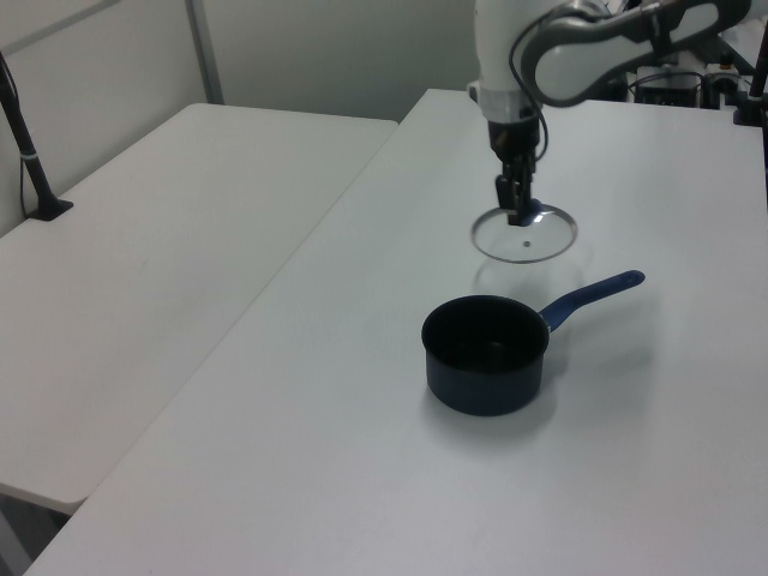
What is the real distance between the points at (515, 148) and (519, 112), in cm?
5.8
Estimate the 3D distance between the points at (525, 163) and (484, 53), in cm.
18.4
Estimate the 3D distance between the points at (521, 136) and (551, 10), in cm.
17.6
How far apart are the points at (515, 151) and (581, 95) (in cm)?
18.0
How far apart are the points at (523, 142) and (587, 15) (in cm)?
20.0
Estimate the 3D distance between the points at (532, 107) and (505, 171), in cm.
10.1
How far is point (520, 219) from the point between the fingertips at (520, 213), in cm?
3.8
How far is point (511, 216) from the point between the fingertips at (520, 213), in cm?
4.6
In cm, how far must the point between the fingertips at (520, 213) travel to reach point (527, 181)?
5.0
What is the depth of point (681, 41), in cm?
83.7
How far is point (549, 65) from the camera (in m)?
0.873
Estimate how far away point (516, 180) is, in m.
1.102
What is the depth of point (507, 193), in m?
1.078
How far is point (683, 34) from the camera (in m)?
0.831
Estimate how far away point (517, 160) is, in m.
1.077
